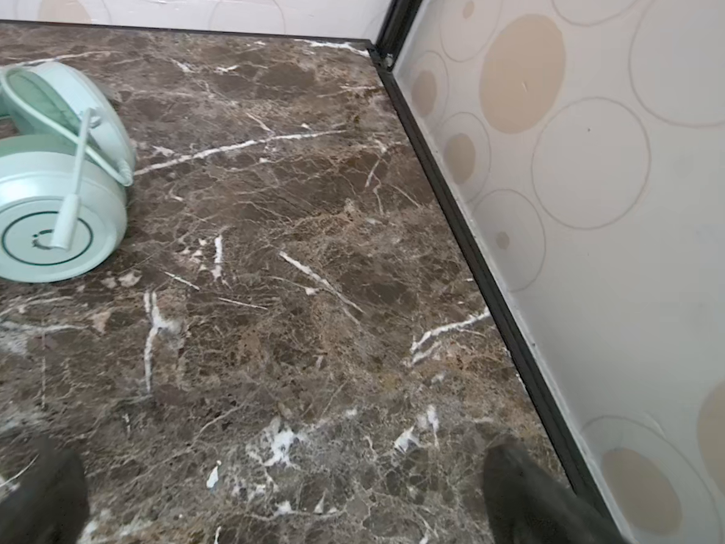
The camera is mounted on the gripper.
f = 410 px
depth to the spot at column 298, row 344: 0.316 m.
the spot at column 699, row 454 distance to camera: 0.342 m.
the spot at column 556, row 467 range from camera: 0.347 m.
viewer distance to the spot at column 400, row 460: 0.306 m.
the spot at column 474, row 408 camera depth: 0.344 m.
